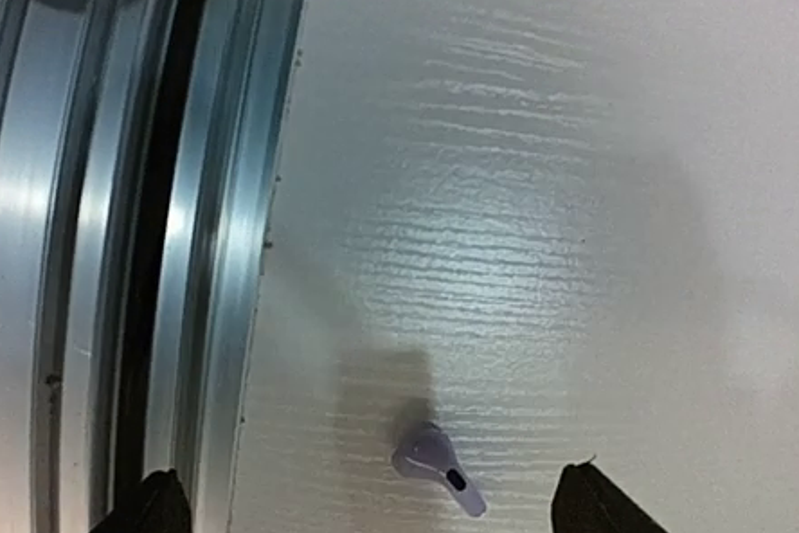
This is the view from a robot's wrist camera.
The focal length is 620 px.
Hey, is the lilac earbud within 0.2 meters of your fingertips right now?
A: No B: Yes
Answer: B
